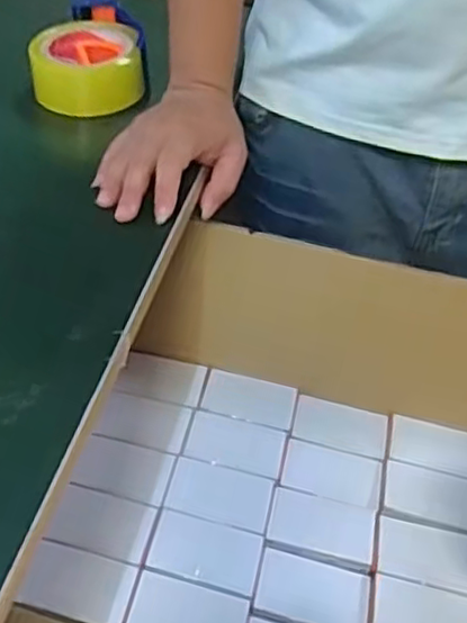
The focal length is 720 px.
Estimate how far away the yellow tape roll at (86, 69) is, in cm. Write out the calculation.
Edge pixels: (29, 68), (143, 68)
Real size ≈ 11.3 cm
Size in pixels = 143 - 29 = 114 px
Depth = focal length × real size / size in pixels = 720 × 11.3 / 114 = 71.4 cm
